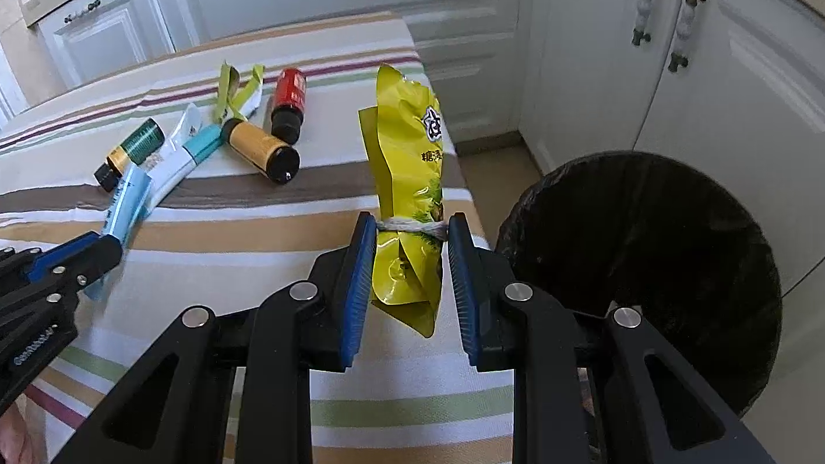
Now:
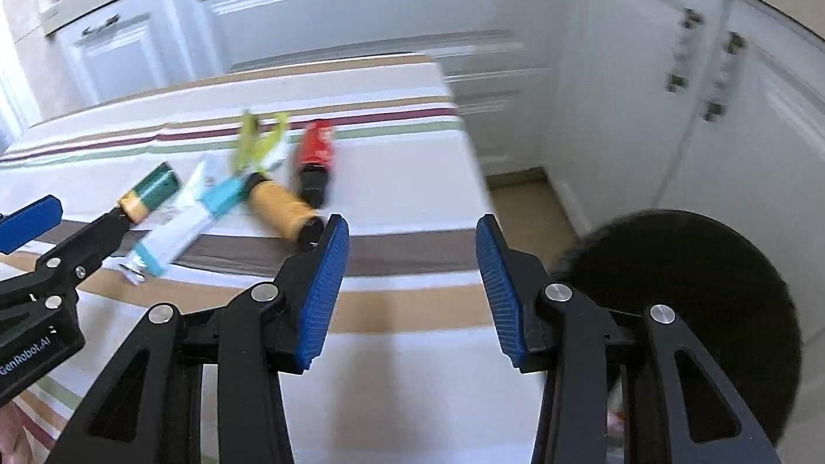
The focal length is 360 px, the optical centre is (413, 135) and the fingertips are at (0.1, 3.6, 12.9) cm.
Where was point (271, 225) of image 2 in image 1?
[248, 162]
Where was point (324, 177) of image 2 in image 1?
[297, 117]
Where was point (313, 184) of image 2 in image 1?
[285, 121]
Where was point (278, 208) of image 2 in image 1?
[253, 145]
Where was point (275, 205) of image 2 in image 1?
[250, 142]
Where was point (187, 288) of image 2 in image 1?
[171, 228]
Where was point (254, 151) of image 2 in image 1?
[232, 101]
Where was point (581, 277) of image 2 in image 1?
[546, 212]
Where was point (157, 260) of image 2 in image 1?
[143, 205]
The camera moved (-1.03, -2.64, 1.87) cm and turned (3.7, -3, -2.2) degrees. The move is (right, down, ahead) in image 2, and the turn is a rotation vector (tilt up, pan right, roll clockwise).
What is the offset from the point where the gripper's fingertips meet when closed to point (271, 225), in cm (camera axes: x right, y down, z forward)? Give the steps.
In image 1: (248, 162)
Lens distortion: too large to triangulate
Depth by eye: about 20.4 cm
Right of the camera: about -8.7 cm
Down from the camera: about 5.5 cm
From the fingertips = (right, down, depth) - fingertips = (-8.7, 5.5, 20.4) - (0.1, 3.6, 12.9) = (-8.8, 1.9, 7.5) cm
Between the fingers? no
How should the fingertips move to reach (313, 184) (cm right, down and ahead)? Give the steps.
In image 1: (285, 121)
Lens distortion: small
With the camera's turn undone = (285, 121) rotated by (-3.7, 3, 2.2) degrees = (306, 140)
Shift in y = 140 - 184 = -44 px
Pixels from centre = 140 - 135 = 5 px
Depth = (focal length * move down - pixels from centre * move ahead) / shift = (360 * (-2.64) - 5 * 1.87) / (-44) = (-950.4 - 9.35) / (-44) = -959.75 / (-44) = 21.8 cm
Right of the camera: about -6.3 cm
Down from the camera: about 3.0 cm
From the fingertips = (right, down, depth) - fingertips = (-6.3, 3.0, 21.8) - (0.1, 3.6, 12.9) = (-6.4, -0.6, 8.9) cm
Between the fingers? no
